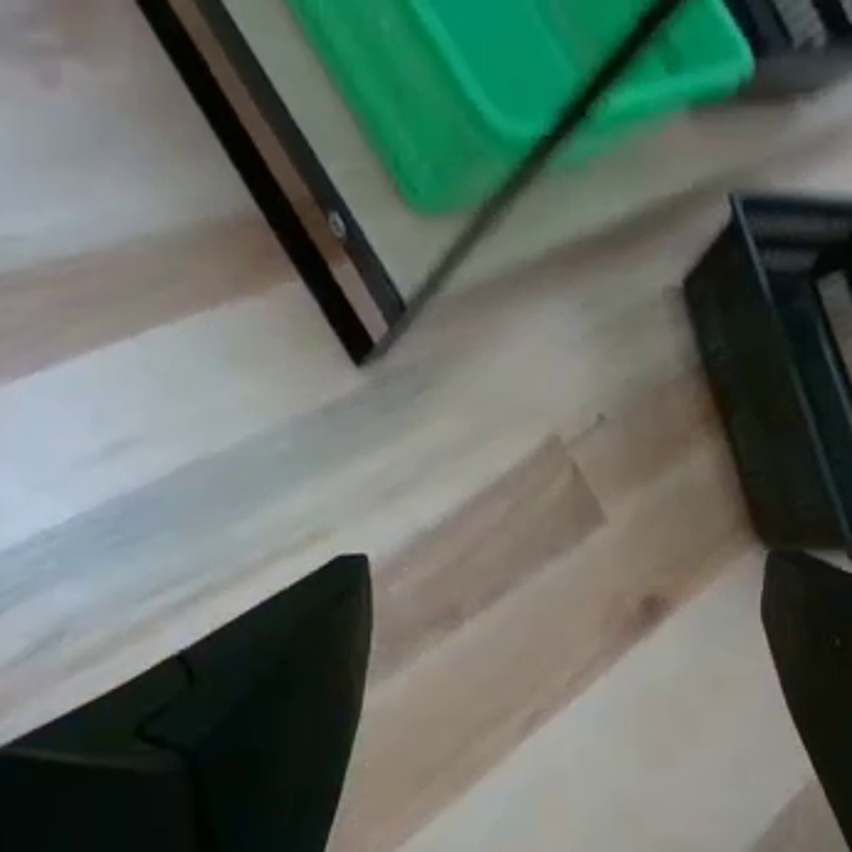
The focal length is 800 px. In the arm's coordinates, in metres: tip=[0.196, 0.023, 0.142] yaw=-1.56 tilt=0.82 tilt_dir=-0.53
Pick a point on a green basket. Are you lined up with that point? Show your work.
Green basket: at (455, 70)
Going straight down, the gripper lands at: (277, 665)
Error right in the image ≈ 0.004 m
Error up in the image ≈ 0.134 m
Image right, in the arm's axes = (cos(yaw), sin(yaw)) = (cos(-1.56), sin(-1.56)) = (0.011, -1.000)
Image up, in the arm's axes = (-sin(yaw), cos(yaw)) = (1.000, 0.011)
Move = error right · image right + error up · image up = 0.004 · (0.011, -1.000) + 0.134 · (1.000, 0.011) = (0.134, -0.003) m
New position = tip + move = (0.196, 0.023) + (0.134, -0.003) = (0.330, 0.020) m
Distance to move = √(0.134² + (-0.003)²) = 0.134 m
Lined up (within 0.02 m)? 0.134 ≥ 0.02, so no
